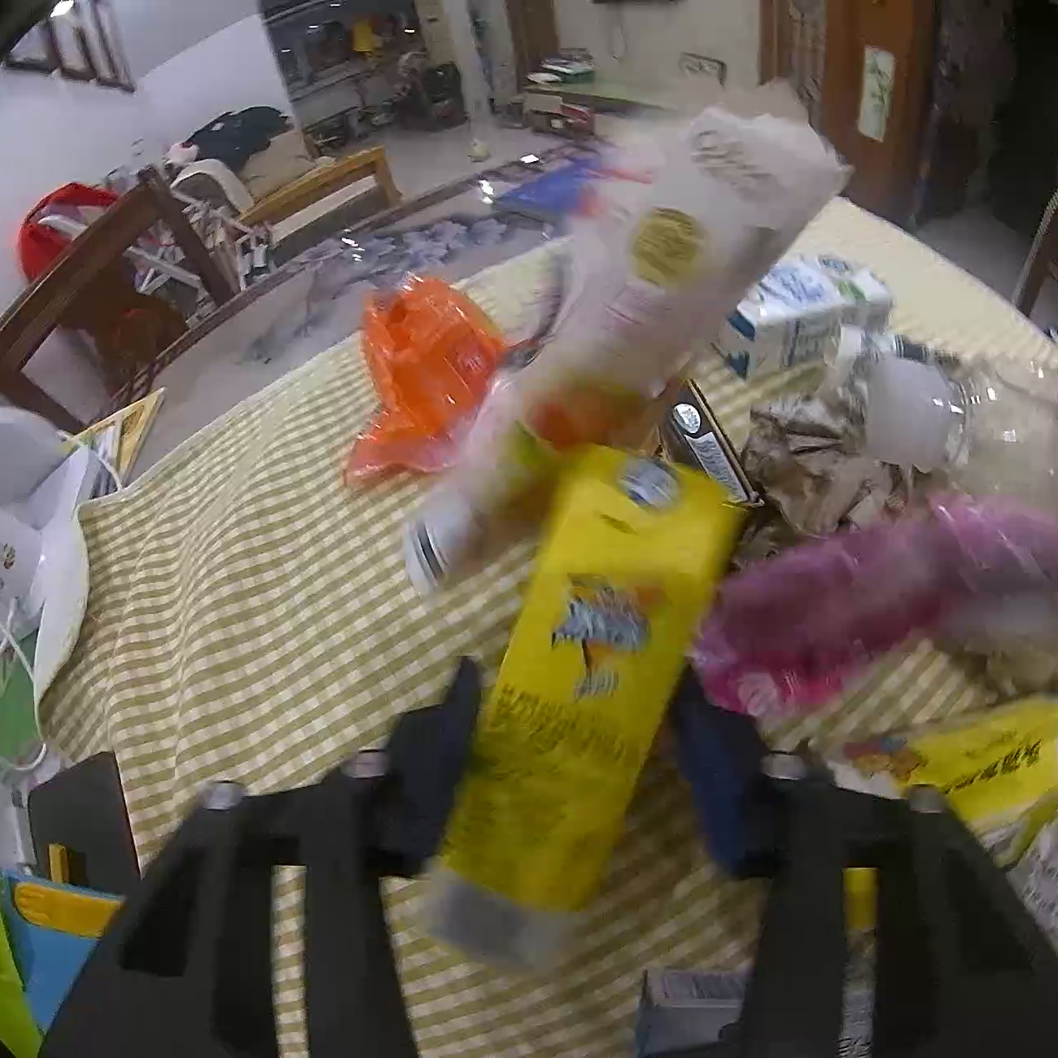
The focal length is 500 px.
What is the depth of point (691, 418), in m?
0.180
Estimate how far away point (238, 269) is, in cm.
95.1
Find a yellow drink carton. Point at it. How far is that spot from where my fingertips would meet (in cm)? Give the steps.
Where the fingertips would meet: at (573, 679), depth ≈ 13.1 cm
Yellow drink carton: at (639, 534), depth ≈ 10.0 cm
Ahead = object depth − fingertip depth = 10.0 − 13.1 = -3.1 cm
Right of the fingertips ≈ 1.3 cm
Down from the fingertips ≈ -3.8 cm
Distance = √(ahead² + right² + down²) = √((-3.1)² + 1.3² + (-3.8)²) = 5.1 cm
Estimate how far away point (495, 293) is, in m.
0.305
